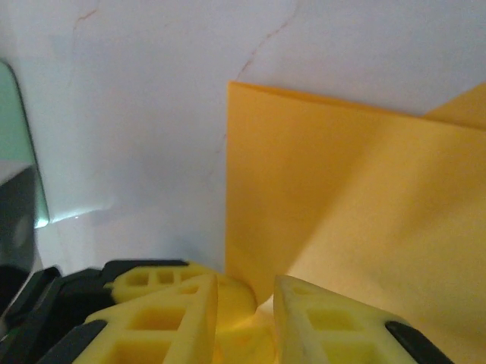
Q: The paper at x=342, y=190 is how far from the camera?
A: The camera is 9.4 cm from the paper at x=342, y=190.
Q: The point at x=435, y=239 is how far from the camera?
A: The camera is 7.9 cm from the point at x=435, y=239.
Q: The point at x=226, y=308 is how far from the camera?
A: The camera is 13.0 cm from the point at x=226, y=308.
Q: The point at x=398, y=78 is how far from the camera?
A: The camera is 7.6 cm from the point at x=398, y=78.
